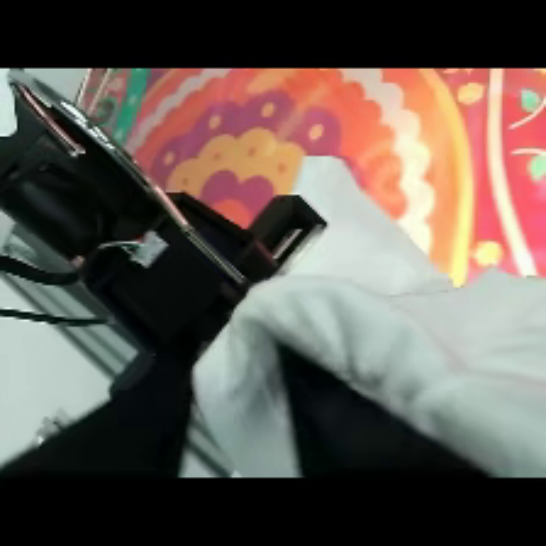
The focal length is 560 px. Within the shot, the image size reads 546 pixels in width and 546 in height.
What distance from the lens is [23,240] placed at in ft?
2.62

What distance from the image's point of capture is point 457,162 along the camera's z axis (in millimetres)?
424

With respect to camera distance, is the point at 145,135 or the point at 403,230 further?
the point at 145,135

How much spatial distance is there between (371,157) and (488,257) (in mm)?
133

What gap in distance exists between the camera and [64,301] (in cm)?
70.6

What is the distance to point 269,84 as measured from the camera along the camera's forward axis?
55.2cm

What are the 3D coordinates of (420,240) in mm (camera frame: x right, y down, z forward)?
(141, -48, 430)

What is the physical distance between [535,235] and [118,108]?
1.659ft

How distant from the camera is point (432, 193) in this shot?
43.1 centimetres

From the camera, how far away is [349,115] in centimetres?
49.0

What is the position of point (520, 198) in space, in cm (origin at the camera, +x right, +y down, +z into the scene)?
(19.8, -7.3, 39.2)

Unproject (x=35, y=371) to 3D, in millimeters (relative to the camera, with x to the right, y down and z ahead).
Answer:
(-254, 87, 705)

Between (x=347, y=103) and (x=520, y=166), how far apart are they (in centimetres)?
16.3

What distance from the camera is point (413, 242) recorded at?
0.43 metres

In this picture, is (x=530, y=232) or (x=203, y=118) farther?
(x=203, y=118)

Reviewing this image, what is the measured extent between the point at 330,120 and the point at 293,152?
0.04m

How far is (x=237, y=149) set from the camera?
22.15 inches

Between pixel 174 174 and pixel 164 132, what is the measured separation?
2.28 inches

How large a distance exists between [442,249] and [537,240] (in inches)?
2.49

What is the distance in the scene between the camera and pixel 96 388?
0.63 metres
